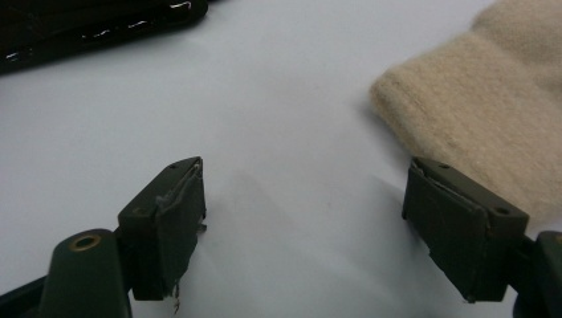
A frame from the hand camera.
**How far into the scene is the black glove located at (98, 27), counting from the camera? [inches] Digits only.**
5.8

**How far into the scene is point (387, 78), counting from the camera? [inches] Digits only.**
4.6

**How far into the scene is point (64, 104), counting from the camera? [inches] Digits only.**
5.3

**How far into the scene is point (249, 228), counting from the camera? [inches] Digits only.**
4.2

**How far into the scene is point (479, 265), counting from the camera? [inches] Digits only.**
2.4

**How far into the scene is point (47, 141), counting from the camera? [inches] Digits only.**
4.9

